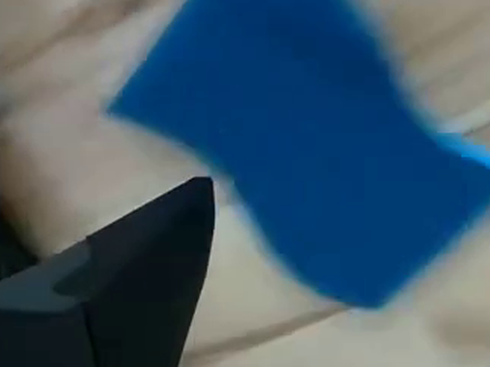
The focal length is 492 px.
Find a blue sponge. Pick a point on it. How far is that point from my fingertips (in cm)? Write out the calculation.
Where the fingertips would meet: at (365, 205), depth ~ 11.0 cm
Blue sponge: at (309, 176), depth ~ 15.3 cm
Ahead = object depth - fingertip depth = 15.3 - 11.0 = 4.3 cm
Right of the fingertips ~ -1.3 cm
Down from the fingertips ~ -0.1 cm
Distance = sqrt(ahead**2 + right**2 + down**2) = sqrt(4.3**2 + (-1.3)**2 + (-0.1)**2) = 4.5 cm
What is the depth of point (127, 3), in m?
0.139
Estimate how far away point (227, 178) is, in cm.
15.6
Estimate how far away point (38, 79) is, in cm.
14.6
